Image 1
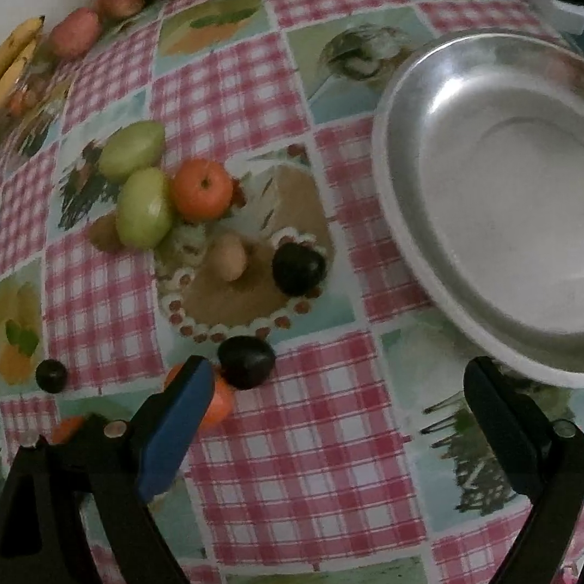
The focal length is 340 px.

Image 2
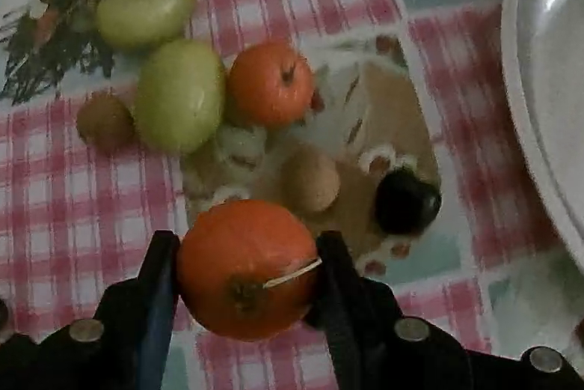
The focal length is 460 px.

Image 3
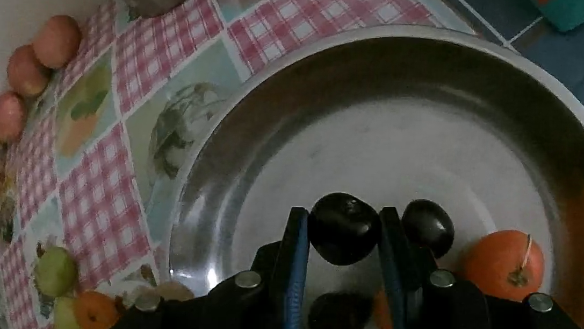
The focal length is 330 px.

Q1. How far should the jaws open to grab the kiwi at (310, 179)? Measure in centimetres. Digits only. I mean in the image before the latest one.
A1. 2.3

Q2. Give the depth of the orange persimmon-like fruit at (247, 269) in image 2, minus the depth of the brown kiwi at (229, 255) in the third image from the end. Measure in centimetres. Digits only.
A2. -6.4

